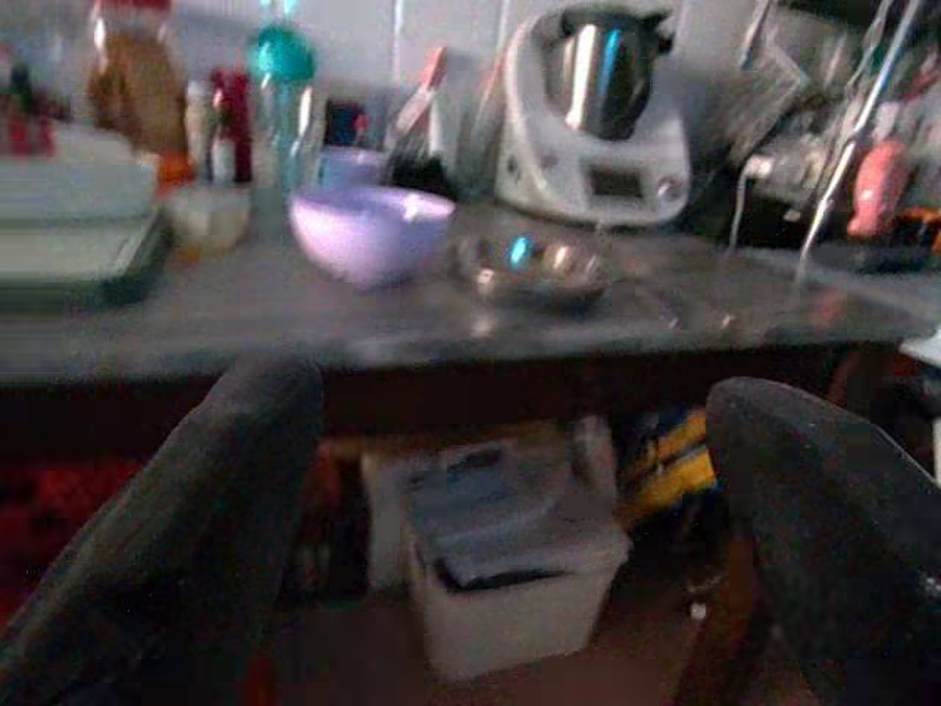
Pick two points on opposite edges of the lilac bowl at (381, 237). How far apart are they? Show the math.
Physical size ≈ 12.3 cm
Edges: (296, 237), (444, 237)
Apparent size = 444 - 296 = 148 px
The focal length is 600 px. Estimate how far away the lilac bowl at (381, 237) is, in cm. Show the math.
Depth = focal length * physical size / apparent size = 600 * 12.3 / 148 = 49.9 cm
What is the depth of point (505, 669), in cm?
100.3
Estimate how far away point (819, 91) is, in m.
1.017
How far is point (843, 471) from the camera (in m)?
0.070
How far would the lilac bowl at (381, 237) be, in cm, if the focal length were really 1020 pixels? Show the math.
Depth = focal length * physical size / apparent size = 1020 * 12.3 / 148 = 84.8 cm
